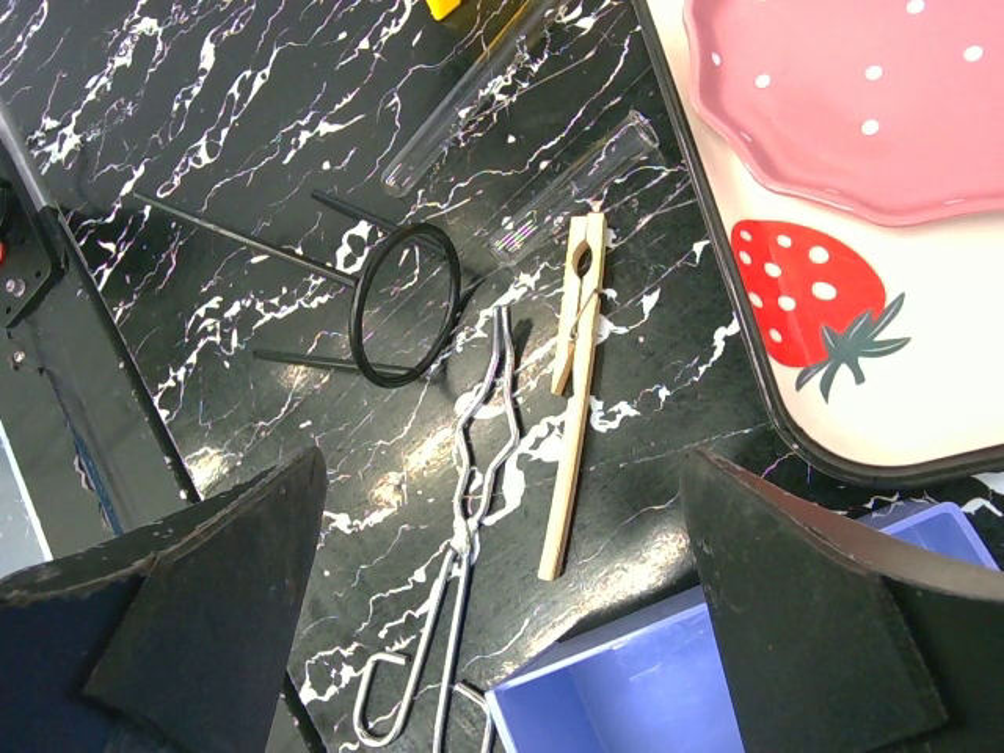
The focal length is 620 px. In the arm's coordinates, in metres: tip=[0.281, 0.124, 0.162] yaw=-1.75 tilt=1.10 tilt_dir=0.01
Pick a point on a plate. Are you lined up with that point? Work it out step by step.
Plate: at (855, 105)
Where the gripper would land if lowered straight down: (619, 481)
Error right in the picture ≈ 0.114 m
Error up in the picture ≈ 0.157 m
Picture right, in the arm's axes = (cos(yaw), sin(yaw)) = (cos(-1.75), sin(-1.75)) = (-0.178, -0.984)
Picture up, in the arm's axes = (-sin(yaw), cos(yaw)) = (0.984, -0.178)
Move = error right × picture right + error up × picture up = 0.114 × (-0.178, -0.984) + 0.157 × (0.984, -0.178) = (0.134, -0.140) m
Goal = tip + move = (0.281, 0.124) + (0.134, -0.140) = (0.415, -0.016) m
Length of the move = √(0.134² + (-0.140)²) = 0.194 m
Lined up (within 0.02 m)? 0.194 ≥ 0.02, so no
